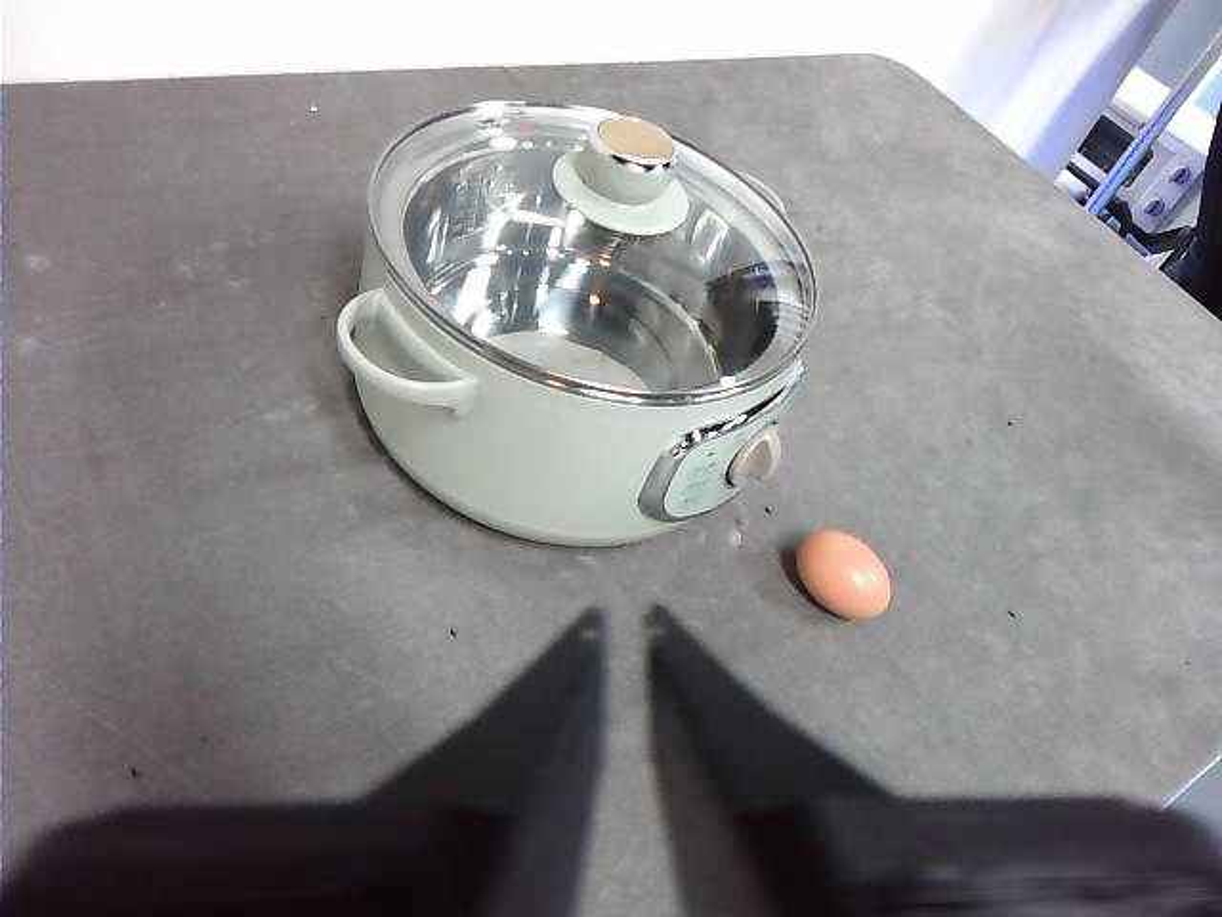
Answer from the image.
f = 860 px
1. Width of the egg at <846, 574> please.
6.0 cm
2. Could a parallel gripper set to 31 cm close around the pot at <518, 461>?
Yes
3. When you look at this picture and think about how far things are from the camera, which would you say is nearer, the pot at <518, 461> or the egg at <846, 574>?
The pot
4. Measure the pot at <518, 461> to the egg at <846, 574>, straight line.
19.9 cm
